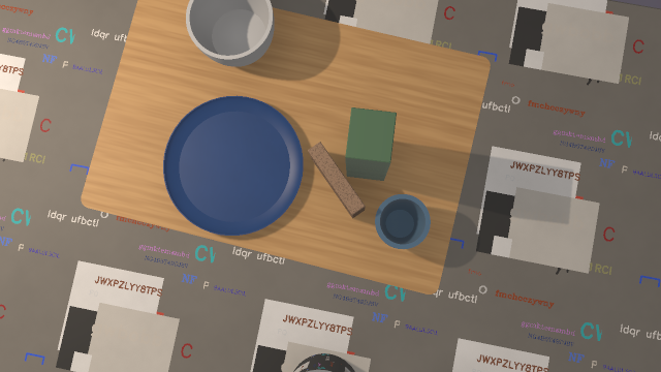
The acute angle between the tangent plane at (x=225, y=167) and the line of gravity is 90 deg.
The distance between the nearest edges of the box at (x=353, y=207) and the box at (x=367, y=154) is 5 mm.
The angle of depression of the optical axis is 84 deg.
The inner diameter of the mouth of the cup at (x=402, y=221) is 45 mm.
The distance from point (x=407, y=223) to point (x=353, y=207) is 81 mm.
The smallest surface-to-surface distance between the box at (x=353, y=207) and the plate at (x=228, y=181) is 8 mm.
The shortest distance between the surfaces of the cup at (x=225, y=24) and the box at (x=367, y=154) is 120 mm.
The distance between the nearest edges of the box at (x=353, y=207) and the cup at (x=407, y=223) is 12 mm.
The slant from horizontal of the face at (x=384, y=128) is 0 deg.
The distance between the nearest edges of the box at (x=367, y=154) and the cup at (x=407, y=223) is 21 mm.
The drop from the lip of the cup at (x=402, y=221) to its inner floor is 41 mm.
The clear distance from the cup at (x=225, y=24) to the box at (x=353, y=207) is 112 mm.
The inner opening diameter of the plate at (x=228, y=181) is 148 mm.
